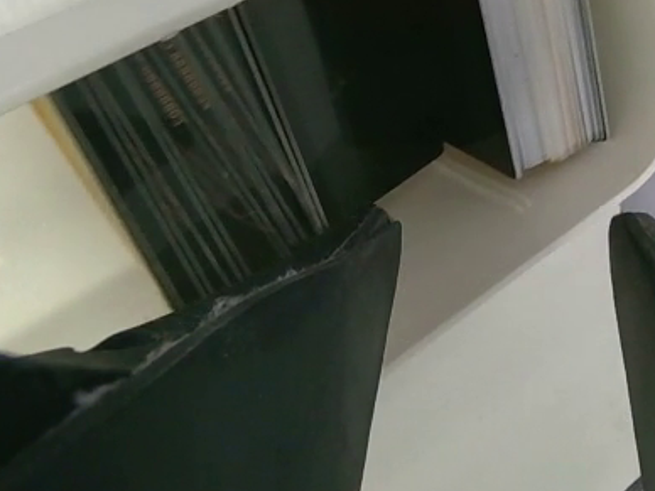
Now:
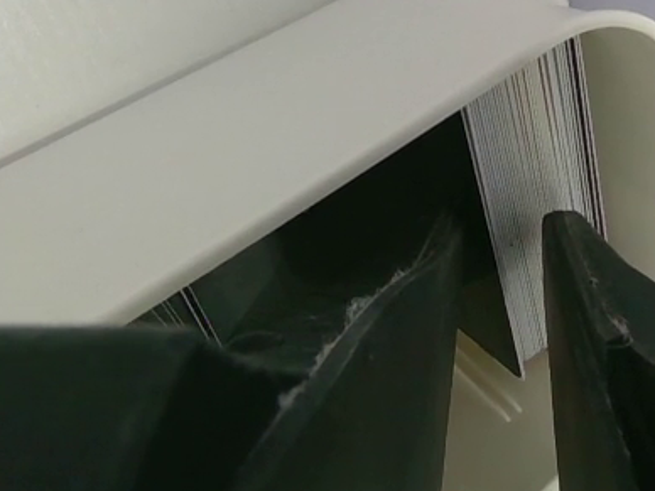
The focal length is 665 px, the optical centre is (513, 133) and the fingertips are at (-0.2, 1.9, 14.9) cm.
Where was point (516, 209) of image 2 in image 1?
[517, 20]
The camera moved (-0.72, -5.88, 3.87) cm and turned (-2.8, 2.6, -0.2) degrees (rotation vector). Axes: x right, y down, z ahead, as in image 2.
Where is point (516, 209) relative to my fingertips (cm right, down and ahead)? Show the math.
Same point in image 1: (517, 20)
Lens distortion: small
Corrected for the turn = (517, 20) rotated by (2.8, -2.6, 0.2) degrees = (487, -14)
Shift in y = -14 - 209 = -223 px
Pixels from centre = -14 - 133 = -147 px
Depth = (focal length × move down - pixels from centre × move ahead) / shift = (665 × (-5.88) - (-147) × 3.87) / (-223) = (-3910.2 - (-568.89)) / (-223) = -3341.31 / (-223) = 15.0 cm
Right of the camera = (x - centre x) × depth / focal length = (516 - 513) × 15.0 / 665 = 0.1 cm
Down from the camera = (y - centre y) × depth / focal length = (209 - 133) × 15.0 / 665 = 1.7 cm
From the fingertips = (right, down, depth) - fingertips = (0.1, 1.7, 15.0) - (-0.2, 1.9, 14.9) = (0.3, -0.2, 0.1) cm
Between the fingers? yes
